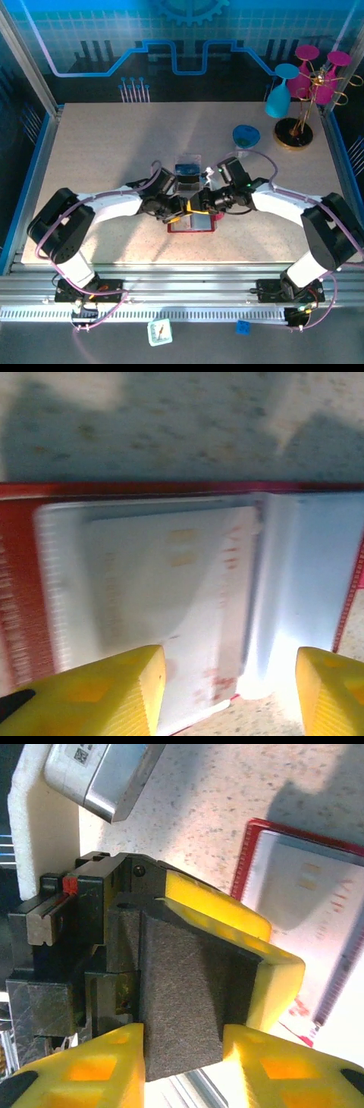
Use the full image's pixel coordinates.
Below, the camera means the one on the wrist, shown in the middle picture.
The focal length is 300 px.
end effector centering move for the card holder located at (188,592): Left 0.014 meters; up 0.019 meters.
forward reach from the jaw tips to the card holder located at (188,592): 0.011 meters.
